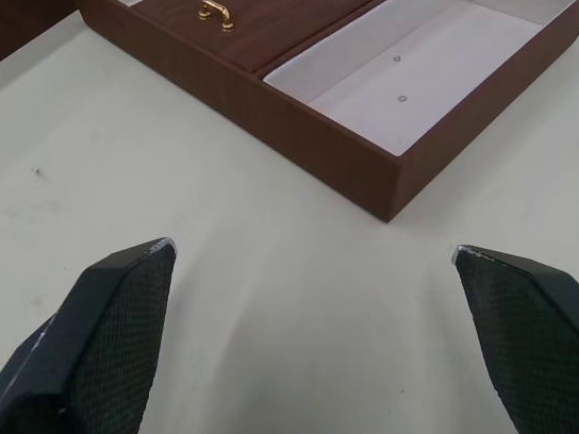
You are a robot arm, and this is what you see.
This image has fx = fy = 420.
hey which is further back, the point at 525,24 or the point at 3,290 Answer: point at 525,24
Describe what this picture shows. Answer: A dark brown box with a white-lined open compartment and a lid with a gold handle sits on a pale surface, with two dark gripper fingers in the foreground.
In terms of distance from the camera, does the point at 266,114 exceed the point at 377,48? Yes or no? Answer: no
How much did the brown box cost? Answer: Can't tell from the photo
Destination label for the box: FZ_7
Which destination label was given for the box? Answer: FZ_7
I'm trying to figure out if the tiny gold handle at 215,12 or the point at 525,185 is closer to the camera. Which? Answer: point at 525,185
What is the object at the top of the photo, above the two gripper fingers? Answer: A dark brown box
